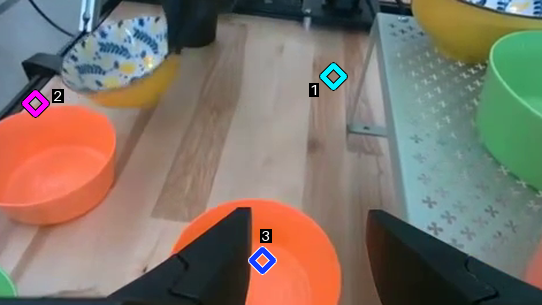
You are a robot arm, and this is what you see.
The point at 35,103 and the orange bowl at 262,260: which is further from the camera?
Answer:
Between the orange bowl at 262,260 and the point at 35,103, the one that lies farther from the camera is the point at 35,103.
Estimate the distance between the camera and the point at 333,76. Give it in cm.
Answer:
Measured from the camera, the point at 333,76 is 50.9cm away.
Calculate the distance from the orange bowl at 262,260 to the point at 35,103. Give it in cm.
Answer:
Straight-line distance, the orange bowl at 262,260 to the point at 35,103: 32.4cm.
